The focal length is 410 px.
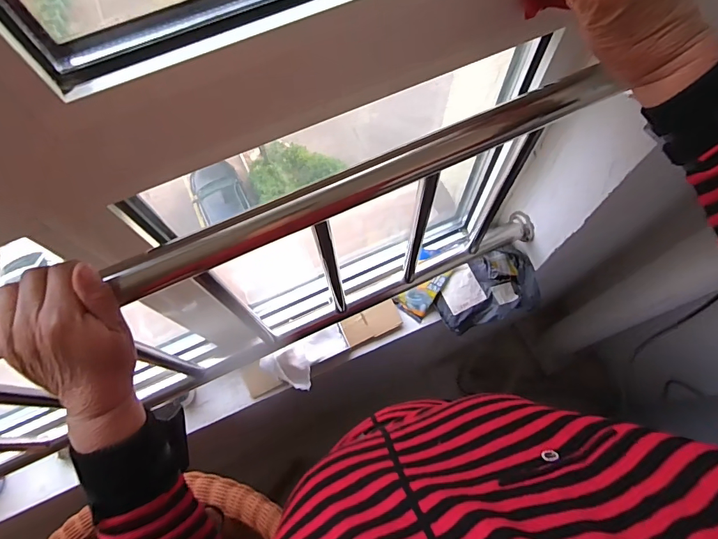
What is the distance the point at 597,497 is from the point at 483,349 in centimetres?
120.6

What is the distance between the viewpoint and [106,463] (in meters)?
0.366

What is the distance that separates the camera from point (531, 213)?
747 millimetres

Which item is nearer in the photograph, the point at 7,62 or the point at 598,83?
the point at 7,62

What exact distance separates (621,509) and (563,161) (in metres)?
0.500

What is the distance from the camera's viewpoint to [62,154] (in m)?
0.312

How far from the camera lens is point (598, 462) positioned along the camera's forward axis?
275mm

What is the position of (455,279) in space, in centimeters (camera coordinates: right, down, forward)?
(19.7, 2.0, 83.9)

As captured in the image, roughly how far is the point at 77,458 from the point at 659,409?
5.178ft

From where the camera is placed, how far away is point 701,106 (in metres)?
0.309

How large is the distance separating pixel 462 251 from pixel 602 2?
1.627 ft

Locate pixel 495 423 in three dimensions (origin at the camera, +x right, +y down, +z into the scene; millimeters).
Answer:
(111, 125, 335)

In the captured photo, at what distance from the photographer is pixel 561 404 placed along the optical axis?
160.5 cm

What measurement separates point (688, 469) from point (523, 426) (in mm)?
103

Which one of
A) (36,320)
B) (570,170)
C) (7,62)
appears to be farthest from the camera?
(570,170)

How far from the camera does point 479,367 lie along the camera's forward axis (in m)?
1.431

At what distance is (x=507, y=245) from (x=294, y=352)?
477 mm

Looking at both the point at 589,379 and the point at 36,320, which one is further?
the point at 589,379

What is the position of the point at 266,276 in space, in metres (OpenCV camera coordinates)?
(-0.196, 0.016, 0.872)

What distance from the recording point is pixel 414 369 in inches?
59.76

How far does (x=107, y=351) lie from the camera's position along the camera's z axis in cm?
33.9

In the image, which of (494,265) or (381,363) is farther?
(381,363)

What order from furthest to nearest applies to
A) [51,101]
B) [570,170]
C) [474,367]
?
[474,367], [570,170], [51,101]
